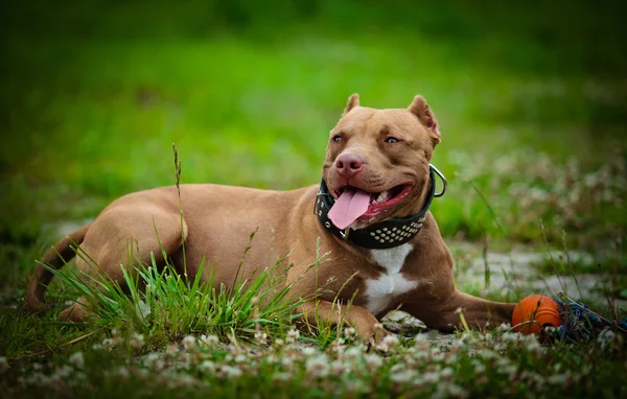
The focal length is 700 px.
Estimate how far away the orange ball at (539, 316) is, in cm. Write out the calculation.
Edges: (511, 315), (561, 315)
Actual size: about 27.8 cm
Apparent size = 561 - 511 = 50 px
Depth = focal length * actual size / apparent size = 700 * 27.8 / 50 = 389.2 cm
